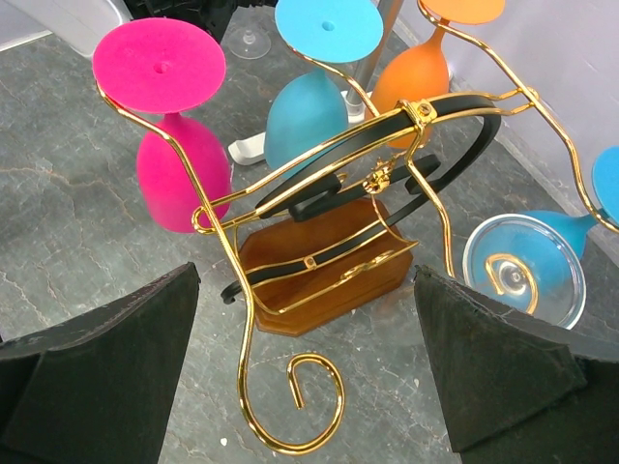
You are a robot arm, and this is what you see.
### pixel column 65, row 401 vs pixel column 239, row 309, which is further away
Pixel column 239, row 309.

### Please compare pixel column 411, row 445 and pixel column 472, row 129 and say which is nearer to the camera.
Pixel column 411, row 445.

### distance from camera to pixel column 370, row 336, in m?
About 0.454m.

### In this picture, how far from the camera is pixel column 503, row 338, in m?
About 0.082m.

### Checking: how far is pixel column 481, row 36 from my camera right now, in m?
About 0.523m.

